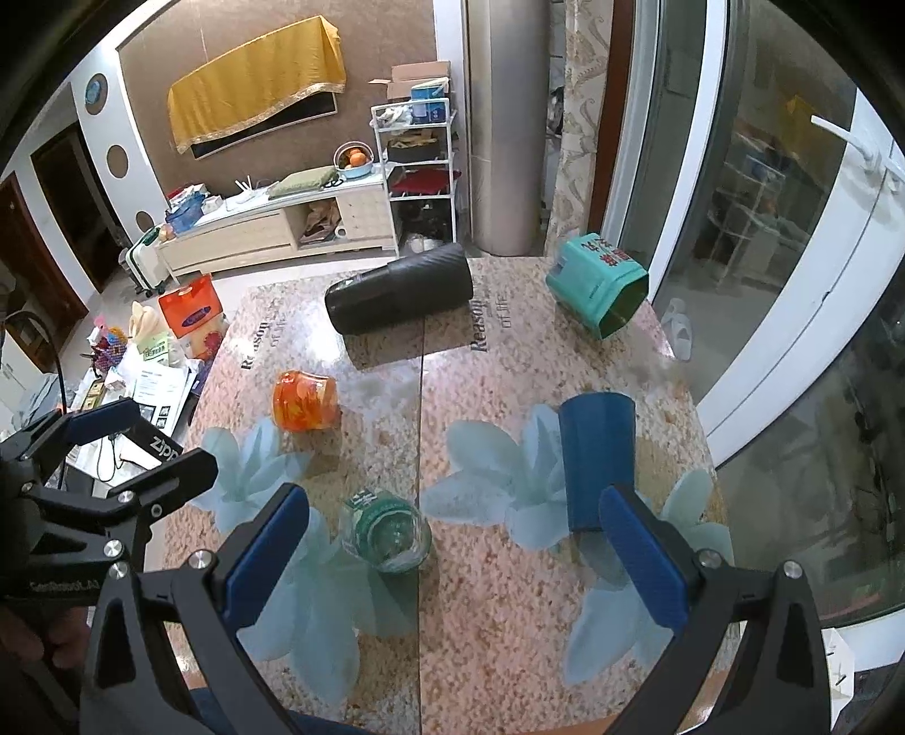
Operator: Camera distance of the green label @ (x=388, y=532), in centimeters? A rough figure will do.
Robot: Approximately 29 cm
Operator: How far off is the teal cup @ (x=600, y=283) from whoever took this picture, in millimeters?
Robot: Approximately 347 mm
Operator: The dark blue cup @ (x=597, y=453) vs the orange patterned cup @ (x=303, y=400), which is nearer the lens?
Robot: The dark blue cup
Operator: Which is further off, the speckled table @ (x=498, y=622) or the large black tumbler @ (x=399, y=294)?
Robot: The large black tumbler
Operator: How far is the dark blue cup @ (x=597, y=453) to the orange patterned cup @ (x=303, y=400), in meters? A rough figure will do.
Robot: Approximately 0.27 m
